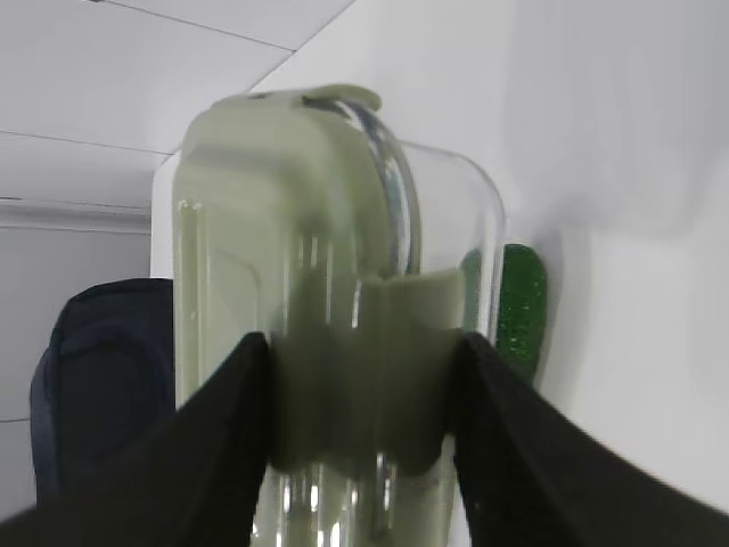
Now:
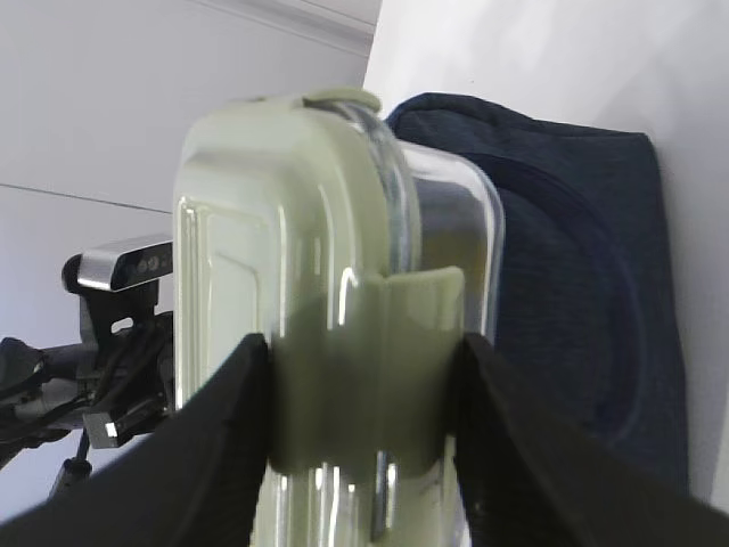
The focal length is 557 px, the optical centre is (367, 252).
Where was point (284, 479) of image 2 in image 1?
moved
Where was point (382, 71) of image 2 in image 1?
[153, 246]
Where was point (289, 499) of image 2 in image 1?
moved
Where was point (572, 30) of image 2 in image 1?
hidden
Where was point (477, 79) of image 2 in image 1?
hidden
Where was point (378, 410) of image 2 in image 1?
moved
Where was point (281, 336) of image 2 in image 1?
moved
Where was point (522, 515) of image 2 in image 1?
on the gripper
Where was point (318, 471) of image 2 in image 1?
moved
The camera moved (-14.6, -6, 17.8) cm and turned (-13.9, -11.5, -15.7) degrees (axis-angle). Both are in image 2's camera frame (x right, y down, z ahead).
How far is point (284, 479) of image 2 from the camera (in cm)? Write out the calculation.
Same point in image 1: it moved, so can't triangulate
Estimated depth ≈ 10.7 cm
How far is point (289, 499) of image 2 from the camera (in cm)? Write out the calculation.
Same point in image 1: it moved, so can't triangulate
Estimated depth ≈ 10.6 cm
